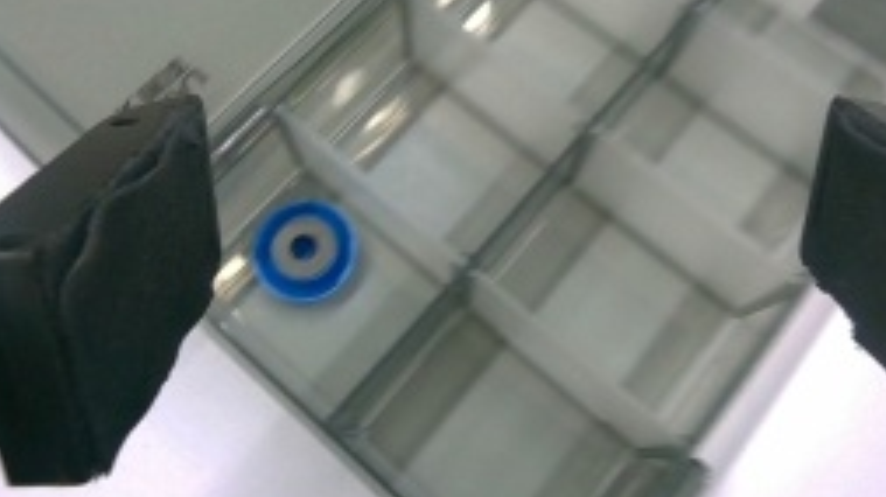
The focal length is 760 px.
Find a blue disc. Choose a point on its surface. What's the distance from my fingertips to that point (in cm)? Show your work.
Where the fingertips would meet: at (496, 138), depth ≈ 10.8 cm
Blue disc: at (306, 250), depth ≈ 21.8 cm
Ahead = object depth − fingertip depth = 21.8 − 10.8 = 11.0 cm
Right of the fingertips ≈ -5.0 cm
Down from the fingertips ≈ 2.7 cm
Total distance = √(ahead² + right² + down²) = √(11.0² + (-5.0)² + 2.7²) = 12.4 cm
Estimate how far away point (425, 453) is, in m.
0.203
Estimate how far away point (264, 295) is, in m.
0.217
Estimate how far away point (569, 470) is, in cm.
20.2
